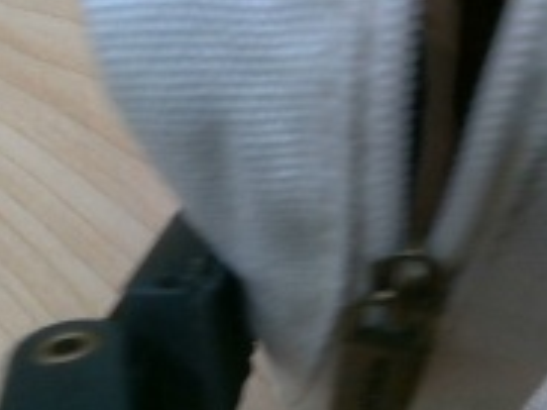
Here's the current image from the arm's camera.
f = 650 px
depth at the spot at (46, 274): 15.0 centimeters
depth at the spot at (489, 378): 7.4 centimeters
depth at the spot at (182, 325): 6.9 centimeters
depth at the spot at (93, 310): 14.3 centimeters
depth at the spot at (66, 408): 5.9 centimeters
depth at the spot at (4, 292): 14.8 centimeters
